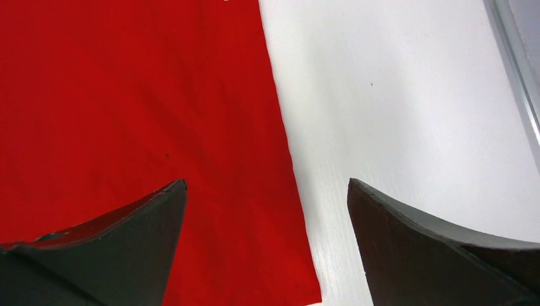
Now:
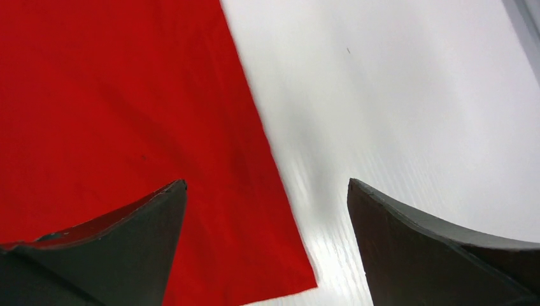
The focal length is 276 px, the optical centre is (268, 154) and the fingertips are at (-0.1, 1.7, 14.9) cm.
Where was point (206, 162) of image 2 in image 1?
[227, 166]
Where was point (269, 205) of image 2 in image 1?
[282, 211]
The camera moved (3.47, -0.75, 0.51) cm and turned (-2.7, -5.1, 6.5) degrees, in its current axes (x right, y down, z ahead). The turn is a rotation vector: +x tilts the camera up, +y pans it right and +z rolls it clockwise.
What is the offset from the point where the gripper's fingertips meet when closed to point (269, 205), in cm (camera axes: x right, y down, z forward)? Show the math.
In image 1: (282, 211)
Lens distortion: small
With the camera's turn undone = (282, 211) rotated by (2.7, 5.1, -6.5) degrees = (312, 195)
Shift in x = 312 − 269 = 43 px
Pixels from centre = 312 − 268 = 44 px
Depth = (focal length × move right − pixels from centre × move ahead) / shift = (276 × 3.47 − 44 × 0.51) / 43 = (957.72 − 22.44) / 43 = 935.28 / 43 = 21.8 cm
Right of the camera = (x − centre x) × depth / focal length = (269 − 268) × 21.8 / 276 = 0.1 cm
Down from the camera = (y − centre y) × depth / focal length = (205 − 154) × 21.8 / 276 = 4.0 cm
From the fingertips = (right, down, depth) − fingertips = (0.1, 4.0, 21.8) − (-0.1, 1.7, 14.9) = (0.2, 2.3, 6.9) cm
Between the fingers? no
